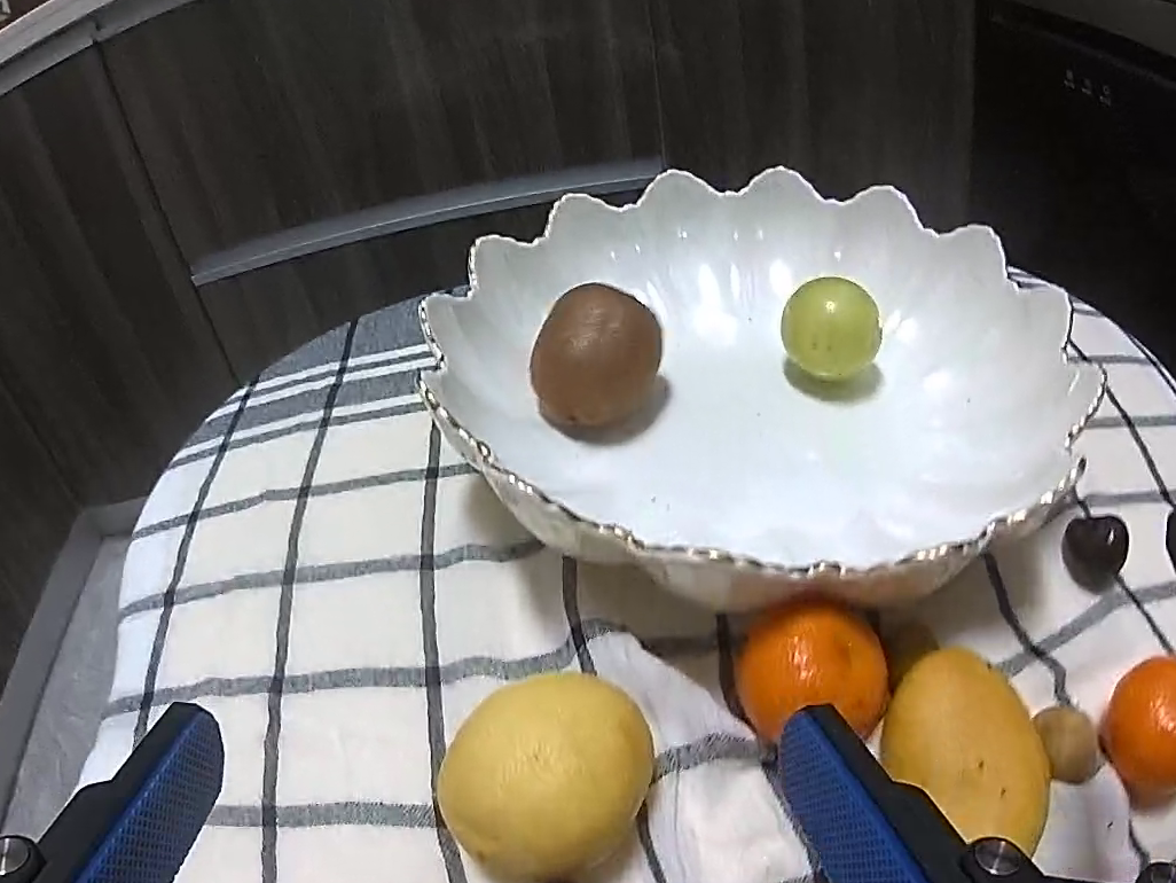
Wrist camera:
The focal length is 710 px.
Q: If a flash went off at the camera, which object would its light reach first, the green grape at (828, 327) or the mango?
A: the mango
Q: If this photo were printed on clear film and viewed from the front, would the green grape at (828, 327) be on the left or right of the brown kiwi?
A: right
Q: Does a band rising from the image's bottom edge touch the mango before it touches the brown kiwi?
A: yes
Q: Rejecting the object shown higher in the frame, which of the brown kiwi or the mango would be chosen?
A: the mango
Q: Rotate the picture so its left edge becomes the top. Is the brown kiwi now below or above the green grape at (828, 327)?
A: above
